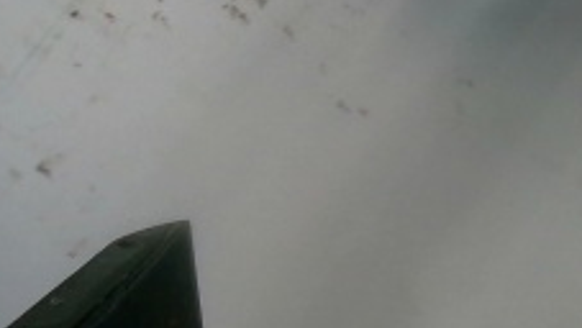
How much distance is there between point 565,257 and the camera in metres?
0.264

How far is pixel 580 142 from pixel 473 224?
72 mm

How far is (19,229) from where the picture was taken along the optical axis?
28.1cm

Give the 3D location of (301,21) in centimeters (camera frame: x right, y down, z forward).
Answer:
(0.6, -6.9, 28.0)

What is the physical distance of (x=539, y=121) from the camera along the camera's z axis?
0.274 m

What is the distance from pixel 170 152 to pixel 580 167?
20.6 cm

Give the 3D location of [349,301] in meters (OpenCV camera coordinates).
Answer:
(0.029, 0.067, 0.267)

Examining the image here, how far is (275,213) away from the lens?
10.82 inches

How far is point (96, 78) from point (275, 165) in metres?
0.094

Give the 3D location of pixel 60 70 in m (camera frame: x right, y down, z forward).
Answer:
(-0.107, -0.043, 0.288)

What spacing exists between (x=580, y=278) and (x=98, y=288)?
25.6 cm

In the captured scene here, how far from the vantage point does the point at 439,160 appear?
0.274 metres

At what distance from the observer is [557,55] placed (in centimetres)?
27.7

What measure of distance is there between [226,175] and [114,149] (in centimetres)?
5.4

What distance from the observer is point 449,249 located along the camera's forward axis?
26.8 centimetres

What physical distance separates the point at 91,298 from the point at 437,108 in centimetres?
22.9

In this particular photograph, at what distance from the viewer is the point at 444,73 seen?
0.278m

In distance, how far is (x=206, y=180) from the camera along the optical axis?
0.278m
